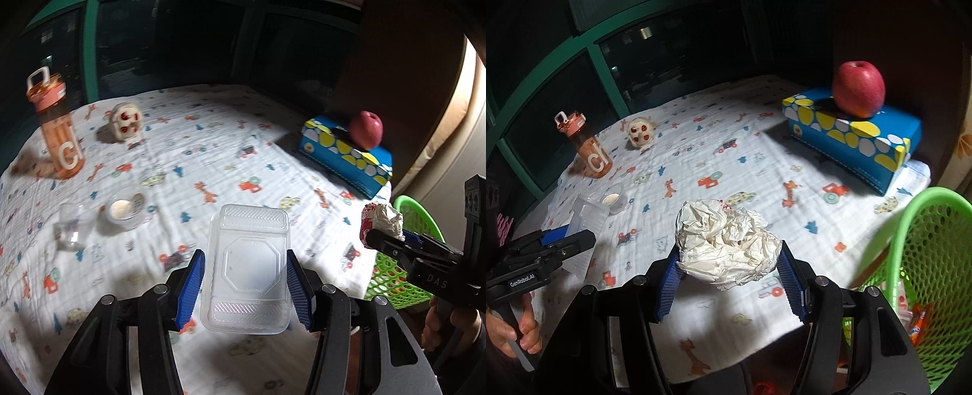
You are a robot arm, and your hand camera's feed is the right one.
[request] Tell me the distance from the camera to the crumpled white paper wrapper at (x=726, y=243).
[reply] 94 millimeters
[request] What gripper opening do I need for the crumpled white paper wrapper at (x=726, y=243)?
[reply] 57 millimeters
